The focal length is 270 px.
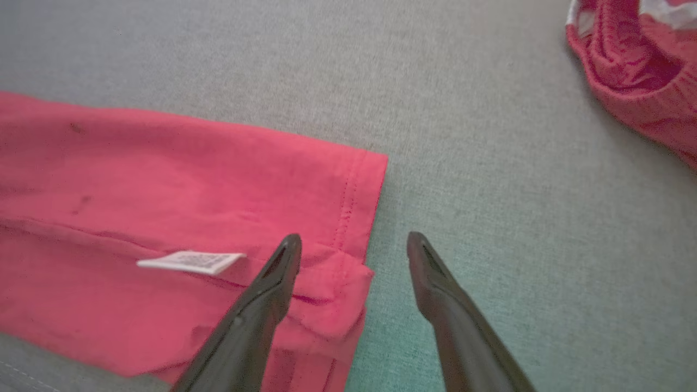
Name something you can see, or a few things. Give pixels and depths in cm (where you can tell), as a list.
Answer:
- red hem (348, 218): 13.1 cm
- small white label (190, 261)

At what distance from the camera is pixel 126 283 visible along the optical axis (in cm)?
12.4

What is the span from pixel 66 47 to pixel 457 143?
0.306m

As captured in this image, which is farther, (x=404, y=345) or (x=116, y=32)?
(x=116, y=32)

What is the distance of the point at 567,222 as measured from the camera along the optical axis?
0.478ft

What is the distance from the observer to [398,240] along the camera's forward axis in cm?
14.2

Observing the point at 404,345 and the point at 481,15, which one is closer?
the point at 404,345

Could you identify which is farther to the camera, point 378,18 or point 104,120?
point 378,18

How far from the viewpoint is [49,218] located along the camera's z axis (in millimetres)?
127

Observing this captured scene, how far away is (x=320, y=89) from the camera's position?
178 millimetres

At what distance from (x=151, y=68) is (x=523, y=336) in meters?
0.281

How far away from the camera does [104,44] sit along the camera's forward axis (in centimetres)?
20.1

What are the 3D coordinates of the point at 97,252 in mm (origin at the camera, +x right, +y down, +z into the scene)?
(-120, 27, 125)

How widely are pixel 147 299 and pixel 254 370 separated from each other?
9.0 centimetres

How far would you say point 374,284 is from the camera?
0.442 ft

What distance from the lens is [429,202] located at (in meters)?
0.149

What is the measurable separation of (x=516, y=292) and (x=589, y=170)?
0.092 m

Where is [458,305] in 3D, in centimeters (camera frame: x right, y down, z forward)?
(2.9, 2.9, 7.2)
